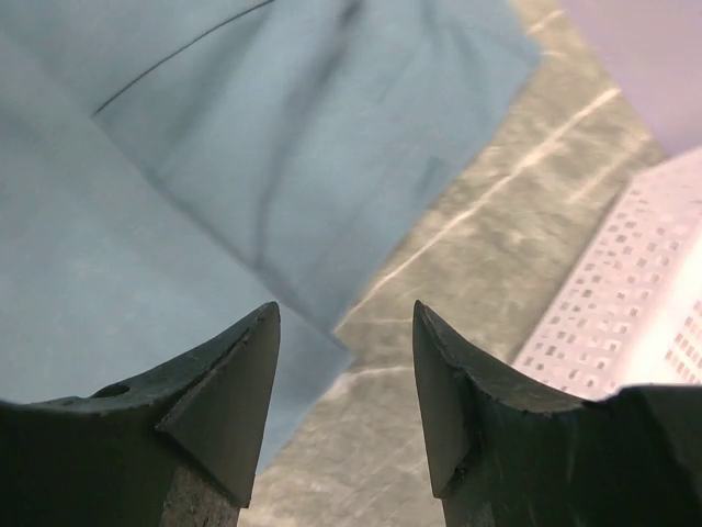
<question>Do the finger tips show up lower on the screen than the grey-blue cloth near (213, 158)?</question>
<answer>yes</answer>
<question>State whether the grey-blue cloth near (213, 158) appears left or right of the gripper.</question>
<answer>left</answer>
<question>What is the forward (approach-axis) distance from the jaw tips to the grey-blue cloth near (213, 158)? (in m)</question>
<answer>approx. 0.090 m</answer>
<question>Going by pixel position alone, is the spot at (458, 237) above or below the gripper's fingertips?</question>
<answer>above</answer>
